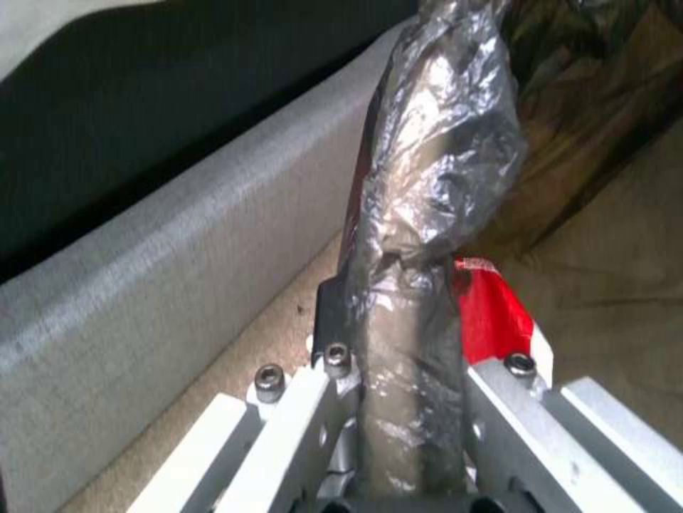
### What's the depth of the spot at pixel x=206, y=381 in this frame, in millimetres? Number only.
399

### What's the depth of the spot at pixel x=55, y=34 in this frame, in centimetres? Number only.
18.7

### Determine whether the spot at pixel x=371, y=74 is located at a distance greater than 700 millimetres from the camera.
No.

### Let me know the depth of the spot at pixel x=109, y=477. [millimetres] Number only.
344

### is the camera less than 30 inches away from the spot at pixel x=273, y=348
Yes.

